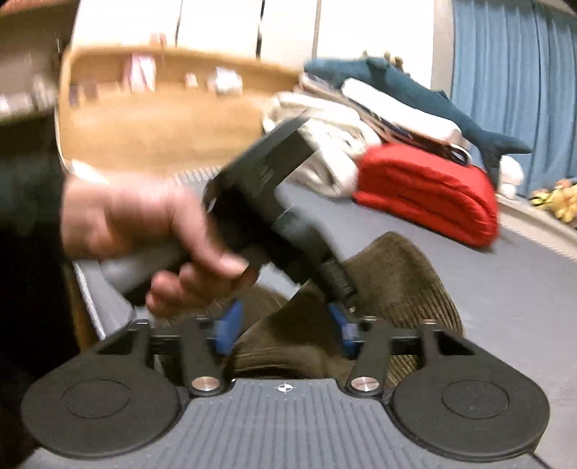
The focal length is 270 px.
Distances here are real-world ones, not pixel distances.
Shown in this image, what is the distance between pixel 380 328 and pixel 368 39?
163.6 centimetres

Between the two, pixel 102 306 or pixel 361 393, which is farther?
pixel 102 306

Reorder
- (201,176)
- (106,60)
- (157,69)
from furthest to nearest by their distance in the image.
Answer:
(201,176), (157,69), (106,60)

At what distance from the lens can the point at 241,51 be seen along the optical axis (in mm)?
1021

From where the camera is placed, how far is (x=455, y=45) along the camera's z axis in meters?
1.220

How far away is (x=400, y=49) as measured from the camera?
106.4 cm

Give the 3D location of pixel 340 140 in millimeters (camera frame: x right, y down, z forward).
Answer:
(200, -396, 956)

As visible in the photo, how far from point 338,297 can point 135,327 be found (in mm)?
115

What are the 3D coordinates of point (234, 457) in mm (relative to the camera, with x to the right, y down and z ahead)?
(-9, 38, 36)

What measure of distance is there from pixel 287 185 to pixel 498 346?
37.93 inches

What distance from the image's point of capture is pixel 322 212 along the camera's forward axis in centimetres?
87.0

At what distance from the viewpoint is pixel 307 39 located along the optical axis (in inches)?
48.07

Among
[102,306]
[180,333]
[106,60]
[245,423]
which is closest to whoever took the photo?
[245,423]

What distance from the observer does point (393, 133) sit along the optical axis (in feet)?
2.858

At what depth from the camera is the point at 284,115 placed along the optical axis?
1.065 meters

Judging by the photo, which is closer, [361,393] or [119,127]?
[361,393]

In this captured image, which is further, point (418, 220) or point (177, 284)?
point (418, 220)

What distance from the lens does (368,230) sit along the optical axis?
76.9cm

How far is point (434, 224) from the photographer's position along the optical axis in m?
0.790

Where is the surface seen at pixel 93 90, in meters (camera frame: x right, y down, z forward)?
(-0.640, -0.508, 0.603)

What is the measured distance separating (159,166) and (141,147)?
108 mm

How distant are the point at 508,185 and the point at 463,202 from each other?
615mm

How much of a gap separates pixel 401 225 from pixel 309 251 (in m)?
0.782
